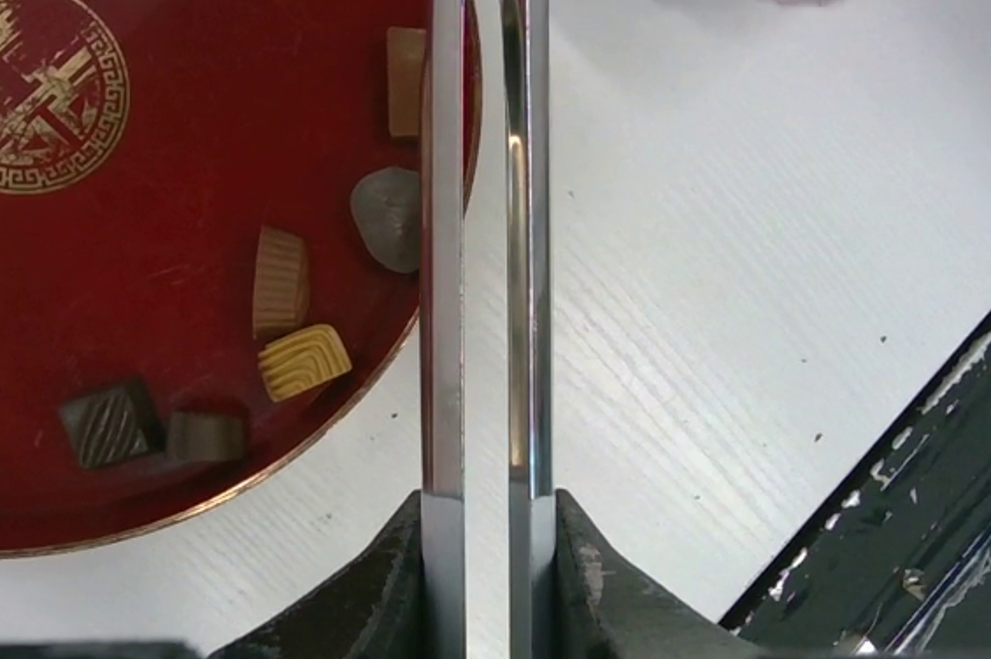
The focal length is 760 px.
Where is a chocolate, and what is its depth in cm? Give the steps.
Location: (114, 432)
Opposite edges: (99, 389), (124, 460)
Size in pixels = √((124 − 99)² + (460 − 389)²) = 75 px
Actual size ≈ 2.4 cm
Distance from the camera = focal length × actual size ÷ size in pixels = 760 × 2.4 ÷ 75 = 24.3 cm
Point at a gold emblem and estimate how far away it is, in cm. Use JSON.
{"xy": [11, 72], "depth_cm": 24.6}
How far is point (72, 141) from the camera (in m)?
0.250
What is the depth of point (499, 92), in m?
0.276
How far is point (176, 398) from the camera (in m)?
0.259
